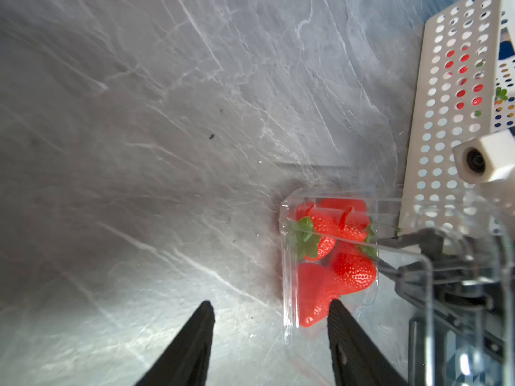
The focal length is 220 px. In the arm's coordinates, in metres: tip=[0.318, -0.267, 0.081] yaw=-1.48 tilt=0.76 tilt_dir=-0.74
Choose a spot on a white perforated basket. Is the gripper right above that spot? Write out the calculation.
White perforated basket: at (462, 71)
Where the gripper would land: (219, 269)
Error right in the image ~ 0.276 m
Error up in the image ~ 0.184 m
Image right, in the arm's axes = (cos(yaw), sin(yaw)) = (cos(-1.48), sin(-1.48)) = (0.091, -0.996)
Image up, in the arm's axes = (-sin(yaw), cos(yaw)) = (0.996, 0.091)
Move = error right * image right + error up * image up = 0.276 * (0.091, -0.996) + 0.184 * (0.996, 0.091) = (0.208, -0.258) m
Goal = tip + move = (0.318, -0.267) + (0.208, -0.258) = (0.526, -0.525) m
Length of the move = sqrt(0.208**2 + (-0.258)**2) = 0.331 m
Lined up (within 0.02 m)? 0.331 >= 0.02, so no
